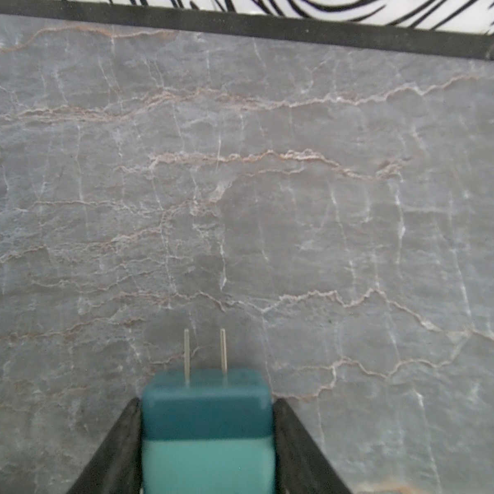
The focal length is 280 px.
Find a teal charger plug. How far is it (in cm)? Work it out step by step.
Location: (207, 408)
Opposite edges: (142, 411), (272, 411)
Apparent size = 272 - 142 = 130 px
Physical size ≈ 3.8 cm
Distance from the camera = focal length × physical size / apparent size = 280 × 3.8 / 130 = 8.2 cm
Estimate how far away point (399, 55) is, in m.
0.134
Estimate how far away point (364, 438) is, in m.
0.104
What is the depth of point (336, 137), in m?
0.126
